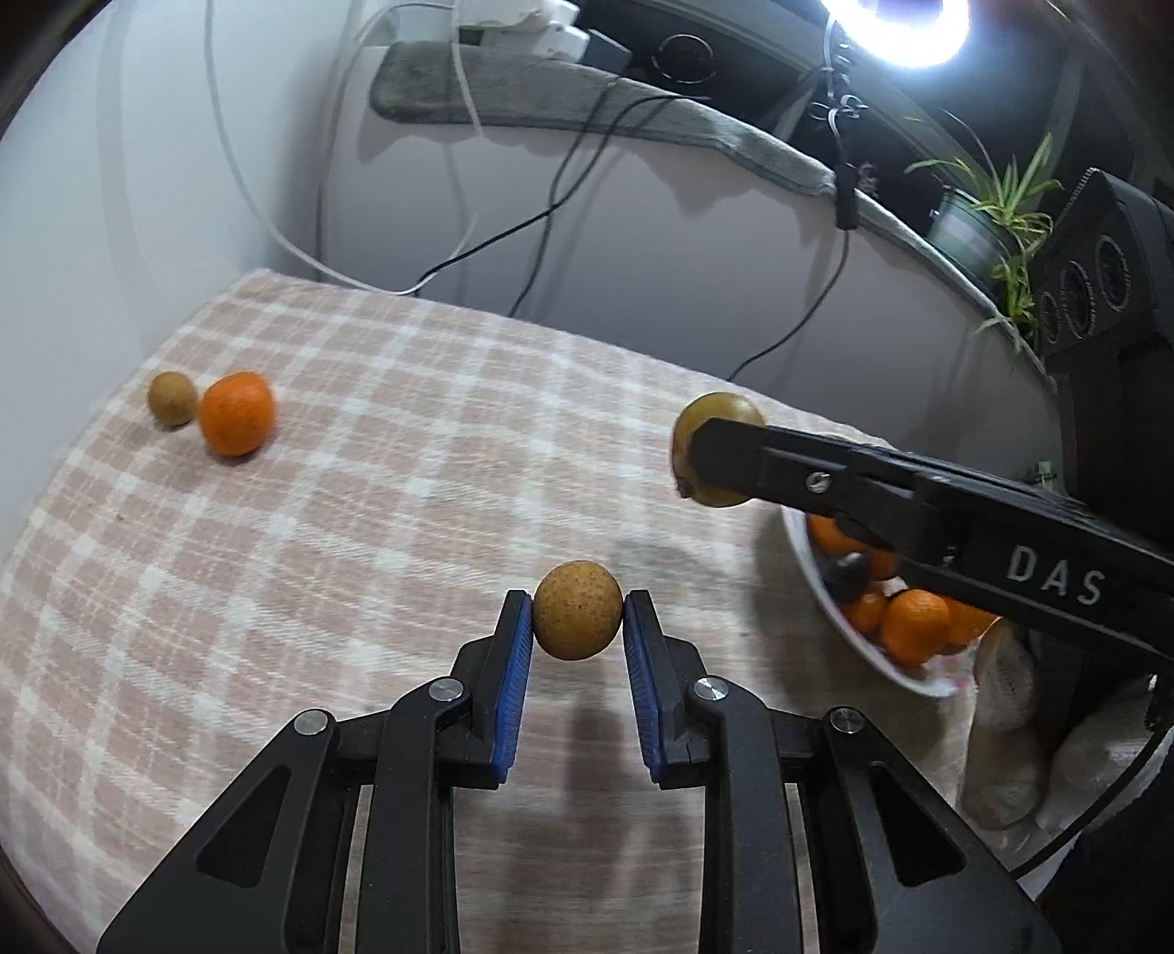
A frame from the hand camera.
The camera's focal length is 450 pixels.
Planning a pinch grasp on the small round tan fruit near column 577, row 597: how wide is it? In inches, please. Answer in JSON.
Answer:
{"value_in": 0.9}
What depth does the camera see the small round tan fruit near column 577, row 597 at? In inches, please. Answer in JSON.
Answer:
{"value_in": 4.4}
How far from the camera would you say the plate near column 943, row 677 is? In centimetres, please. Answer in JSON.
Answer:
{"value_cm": 15.9}
